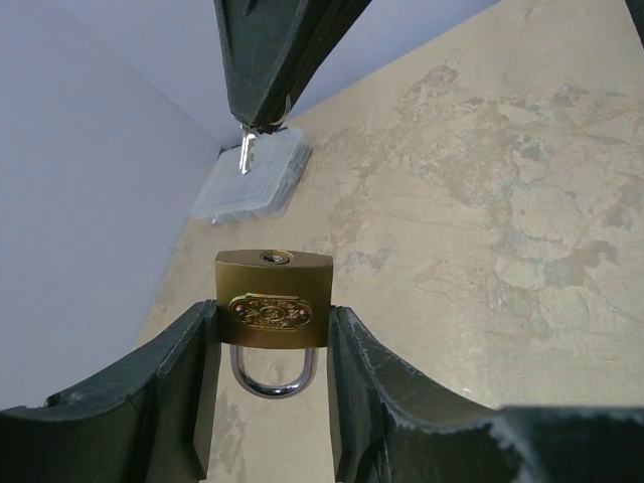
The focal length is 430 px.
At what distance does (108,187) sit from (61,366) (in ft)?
0.971

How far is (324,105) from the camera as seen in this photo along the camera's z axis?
0.711 metres

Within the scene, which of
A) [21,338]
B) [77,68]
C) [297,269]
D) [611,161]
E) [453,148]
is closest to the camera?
[297,269]

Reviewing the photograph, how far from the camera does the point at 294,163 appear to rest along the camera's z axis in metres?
0.622

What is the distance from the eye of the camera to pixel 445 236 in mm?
406

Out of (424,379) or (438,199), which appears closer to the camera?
(424,379)

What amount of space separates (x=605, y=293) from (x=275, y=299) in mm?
261

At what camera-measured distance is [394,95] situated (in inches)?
23.37

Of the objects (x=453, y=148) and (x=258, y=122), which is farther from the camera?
(x=453, y=148)

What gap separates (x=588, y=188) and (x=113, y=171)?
0.689 meters

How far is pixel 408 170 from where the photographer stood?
0.488m

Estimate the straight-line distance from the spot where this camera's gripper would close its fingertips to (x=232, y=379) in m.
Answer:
0.370

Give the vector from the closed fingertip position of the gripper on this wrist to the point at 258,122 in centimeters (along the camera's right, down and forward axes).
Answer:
(-0.6, -6.7, 0.2)

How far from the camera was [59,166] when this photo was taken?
65.8cm

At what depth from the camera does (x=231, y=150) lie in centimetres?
74.0

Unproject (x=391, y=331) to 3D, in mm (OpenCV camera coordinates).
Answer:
(61, 79, 384)

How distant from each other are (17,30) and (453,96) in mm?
667

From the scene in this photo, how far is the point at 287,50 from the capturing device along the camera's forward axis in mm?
139

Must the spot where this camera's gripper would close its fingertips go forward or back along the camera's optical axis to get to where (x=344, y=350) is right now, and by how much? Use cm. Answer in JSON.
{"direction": "back", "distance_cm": 4.4}

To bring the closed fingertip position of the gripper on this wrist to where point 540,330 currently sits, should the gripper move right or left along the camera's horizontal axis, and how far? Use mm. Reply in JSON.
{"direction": "right", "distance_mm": 168}

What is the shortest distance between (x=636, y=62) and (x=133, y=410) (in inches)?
18.45

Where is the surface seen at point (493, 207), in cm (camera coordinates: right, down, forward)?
(15.1, -3.0, 39.0)

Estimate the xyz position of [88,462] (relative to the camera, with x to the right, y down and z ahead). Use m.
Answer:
(-0.028, 0.026, 0.049)

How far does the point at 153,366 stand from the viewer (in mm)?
87

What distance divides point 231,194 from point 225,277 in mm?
549

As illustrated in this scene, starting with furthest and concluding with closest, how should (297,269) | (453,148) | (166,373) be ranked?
(453,148)
(297,269)
(166,373)

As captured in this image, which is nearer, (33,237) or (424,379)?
(424,379)
